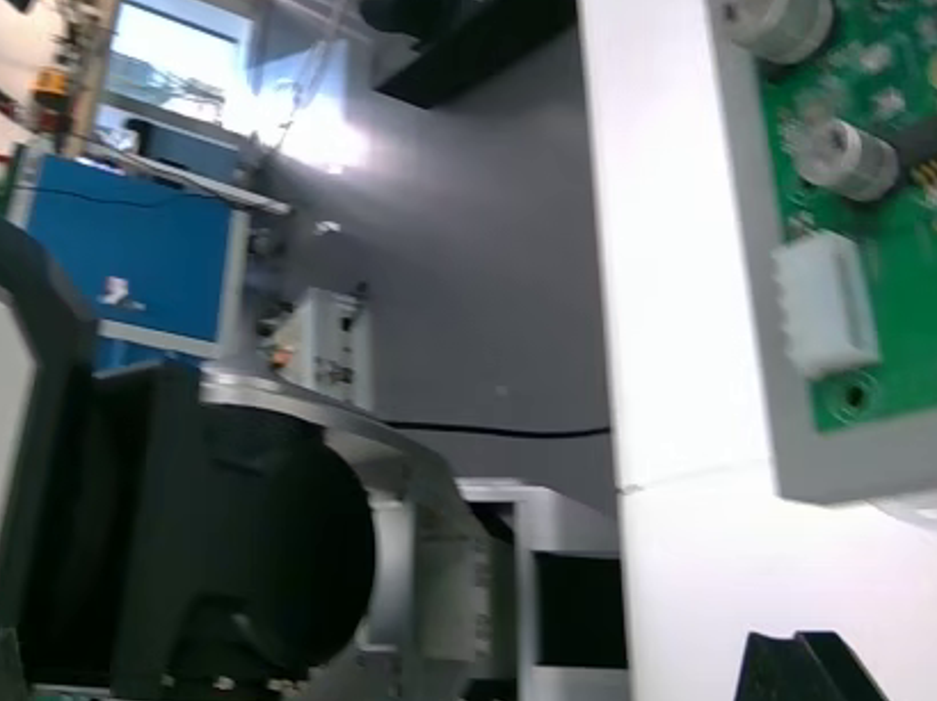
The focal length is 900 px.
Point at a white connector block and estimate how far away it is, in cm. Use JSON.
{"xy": [823, 291], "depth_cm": 15.7}
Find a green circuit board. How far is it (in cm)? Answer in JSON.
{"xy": [887, 55], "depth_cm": 16.7}
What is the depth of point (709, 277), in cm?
39.8
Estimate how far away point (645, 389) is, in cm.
41.1
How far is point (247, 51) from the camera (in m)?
3.868
